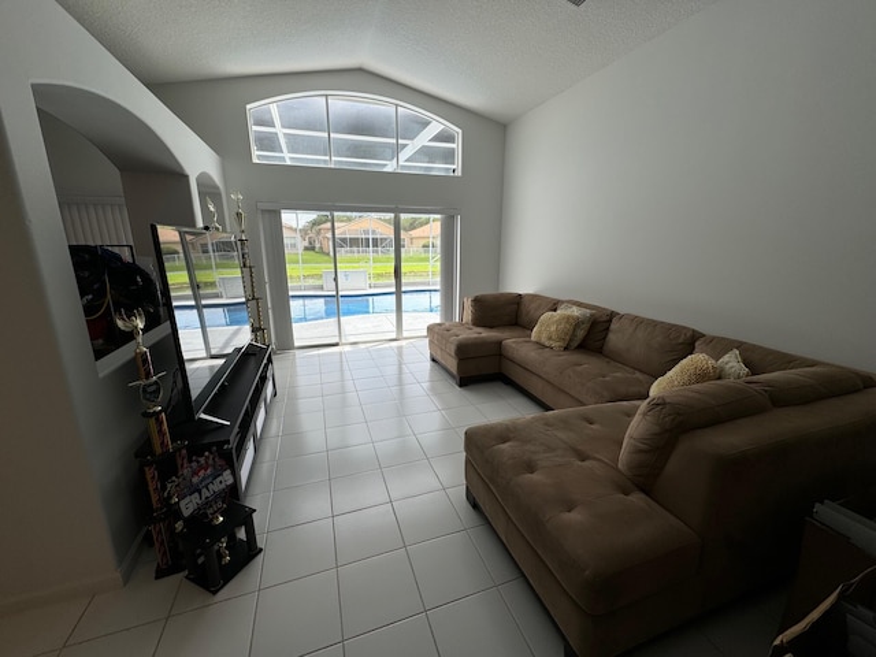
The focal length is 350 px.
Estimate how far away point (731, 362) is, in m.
2.078
